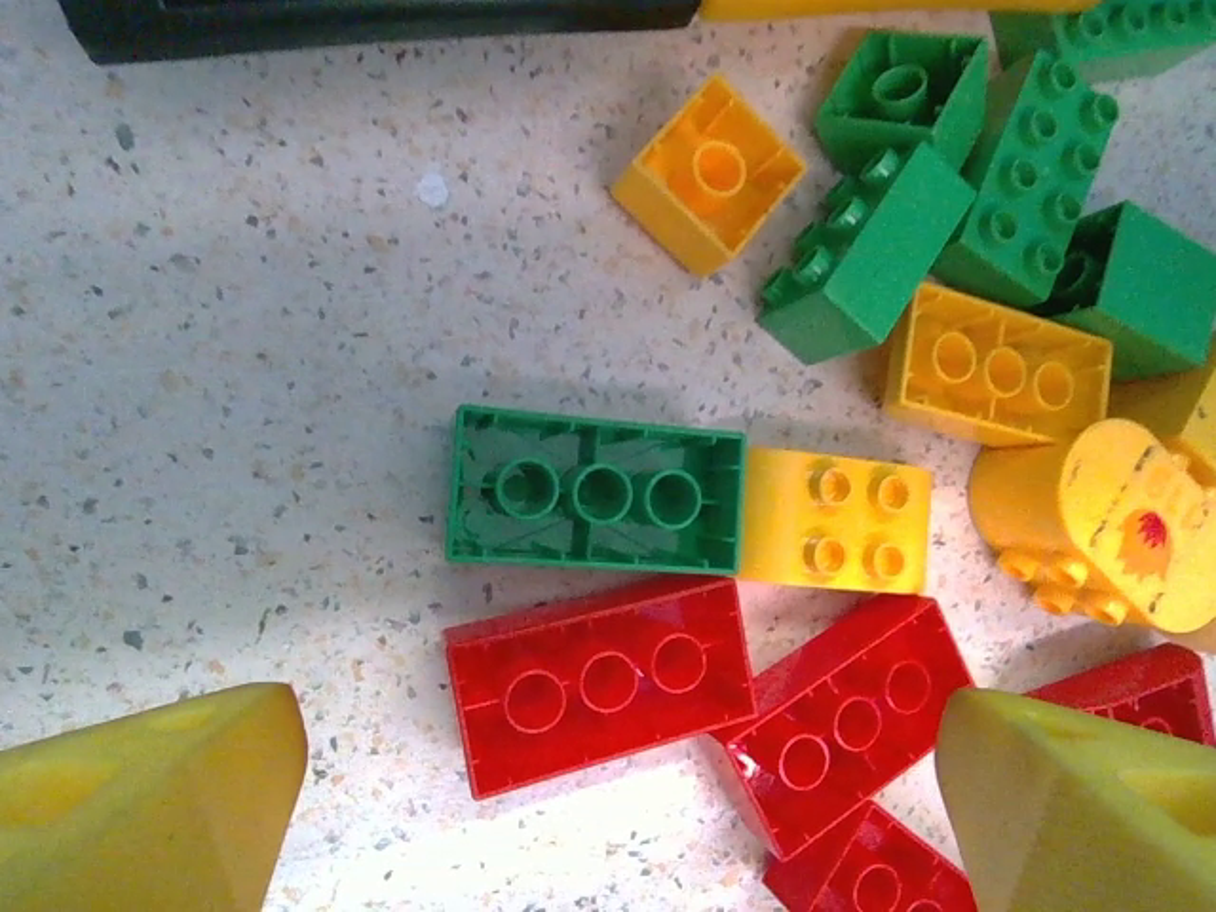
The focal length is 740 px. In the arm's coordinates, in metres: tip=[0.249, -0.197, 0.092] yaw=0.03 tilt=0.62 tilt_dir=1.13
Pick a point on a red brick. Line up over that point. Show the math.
Red brick: at (599, 684)
Where the gripper would land: (525, 642)
Error right in the image ≈ 0.016 m
Error up in the image ≈ -0.010 m
Image right, in the arm's axes = (cos(yaw), sin(yaw)) = (cos(0.03), sin(0.03)) = (1.000, 0.030)
Image up, in the arm's axes = (-sin(yaw), cos(yaw)) = (-0.030, 1.000)
Move = error right × image right + error up × image up = 0.016 × (1.000, 0.030) + (-0.010) × (-0.030, 1.000) = (0.016, -0.010) m
Goal = tip + move = (0.249, -0.197) + (0.016, -0.010) = (0.265, -0.207) m
Length of the move = √(0.016² + (-0.010)²) = 0.019 m
Lined up already (within 0.02 m)? 0.019 < 0.02, so yes
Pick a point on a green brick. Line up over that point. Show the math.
Green brick: at (595, 489)
Where the gripper would land: (525, 642)
Error right in the image ≈ 0.016 m
Error up in the image ≈ 0.032 m
Image right, in the arm's axes = (cos(yaw), sin(yaw)) = (cos(0.03), sin(0.03)) = (1.000, 0.030)
Image up, in the arm's axes = (-sin(yaw), cos(yaw)) = (-0.030, 1.000)
Move = error right × image right + error up × image up = 0.016 × (1.000, 0.030) + 0.032 × (-0.030, 1.000) = (0.015, 0.032) m
Goal = tip + move = (0.249, -0.197) + (0.015, 0.032) = (0.264, -0.165) m
Length of the move = √(0.015² + 0.032²) = 0.035 m
Lined up already (within 0.02 m)? 0.035 ≥ 0.02, so no
